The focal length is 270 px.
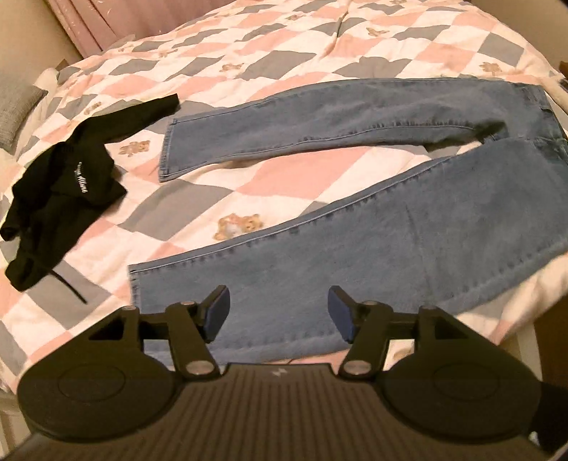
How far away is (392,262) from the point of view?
0.310m

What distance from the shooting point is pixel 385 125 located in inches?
15.34

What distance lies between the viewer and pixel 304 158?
0.421 m

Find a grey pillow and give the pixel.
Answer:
(14,108)

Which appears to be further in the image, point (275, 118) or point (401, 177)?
point (275, 118)

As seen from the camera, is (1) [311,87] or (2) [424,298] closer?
(2) [424,298]

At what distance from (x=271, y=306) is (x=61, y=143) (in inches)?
21.19

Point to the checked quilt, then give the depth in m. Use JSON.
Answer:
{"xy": [248, 55], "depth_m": 0.629}

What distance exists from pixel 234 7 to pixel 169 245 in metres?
1.099

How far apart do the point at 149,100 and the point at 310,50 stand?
45.2 cm

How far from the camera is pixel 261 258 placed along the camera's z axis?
0.357 metres

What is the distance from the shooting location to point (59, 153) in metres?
0.397

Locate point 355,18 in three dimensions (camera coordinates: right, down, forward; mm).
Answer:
(228, -664, 626)

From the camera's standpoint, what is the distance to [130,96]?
0.633 metres

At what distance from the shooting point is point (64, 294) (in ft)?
1.201

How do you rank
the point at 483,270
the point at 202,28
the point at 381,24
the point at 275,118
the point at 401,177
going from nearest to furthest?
1. the point at 483,270
2. the point at 401,177
3. the point at 275,118
4. the point at 381,24
5. the point at 202,28

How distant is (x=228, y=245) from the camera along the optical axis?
375 millimetres

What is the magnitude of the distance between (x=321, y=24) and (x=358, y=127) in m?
0.497

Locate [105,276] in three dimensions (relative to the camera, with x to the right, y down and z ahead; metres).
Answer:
(-0.313, 0.082, 0.391)
